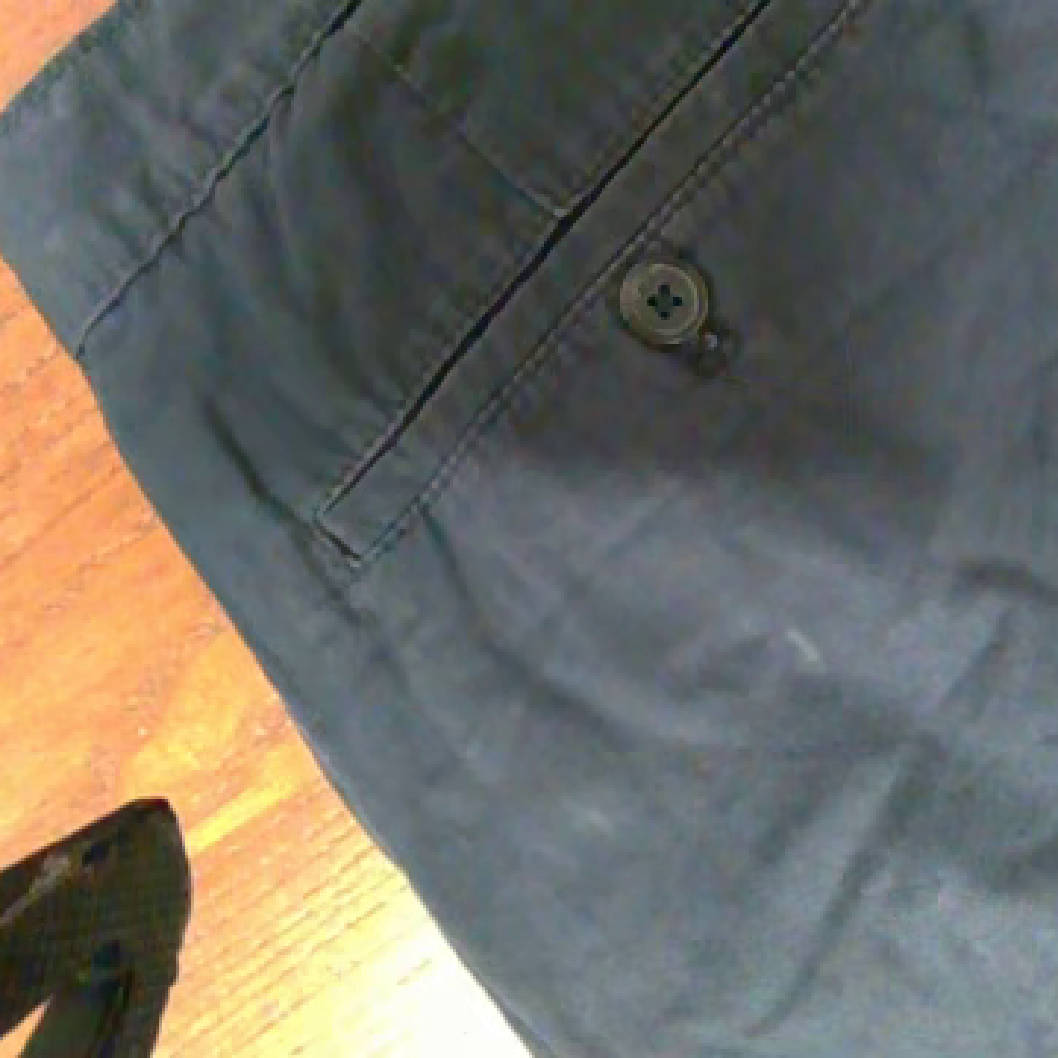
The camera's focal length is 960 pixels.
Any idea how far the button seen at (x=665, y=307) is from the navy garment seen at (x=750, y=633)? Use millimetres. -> Just about 58 millimetres.
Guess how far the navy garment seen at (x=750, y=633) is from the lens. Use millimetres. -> I'd say 166 millimetres.
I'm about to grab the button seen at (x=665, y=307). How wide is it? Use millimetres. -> I'd estimate 15 millimetres.
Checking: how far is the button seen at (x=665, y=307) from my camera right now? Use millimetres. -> Estimated at 165 millimetres.
